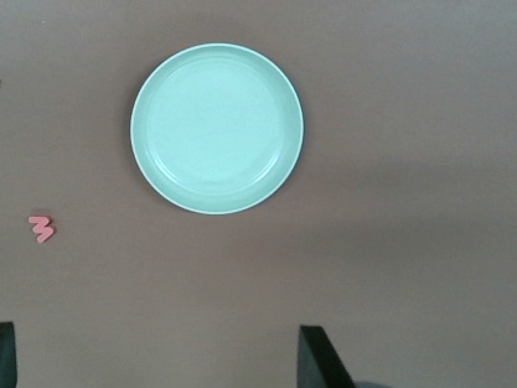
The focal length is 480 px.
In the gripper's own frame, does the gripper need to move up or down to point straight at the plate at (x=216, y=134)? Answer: Up.
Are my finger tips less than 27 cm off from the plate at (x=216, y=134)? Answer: No.
